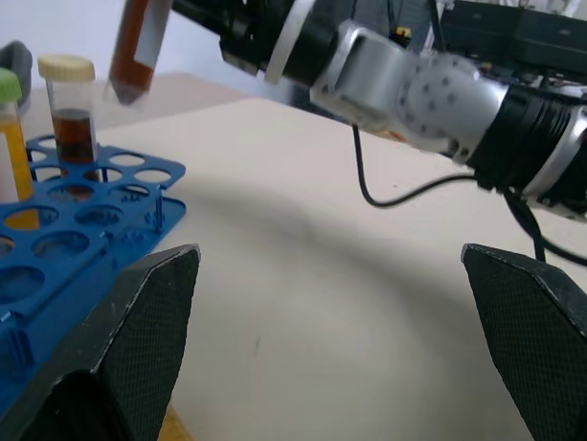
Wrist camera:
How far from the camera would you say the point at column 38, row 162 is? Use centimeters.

Approximately 28cm.

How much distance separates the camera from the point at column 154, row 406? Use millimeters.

Looks like 71mm.

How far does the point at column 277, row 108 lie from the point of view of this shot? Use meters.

Approximately 0.68m.

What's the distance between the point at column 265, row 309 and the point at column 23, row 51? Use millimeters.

They're about 444mm apart.

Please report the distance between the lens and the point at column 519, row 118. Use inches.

Looks like 9in.

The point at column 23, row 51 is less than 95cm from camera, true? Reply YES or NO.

YES

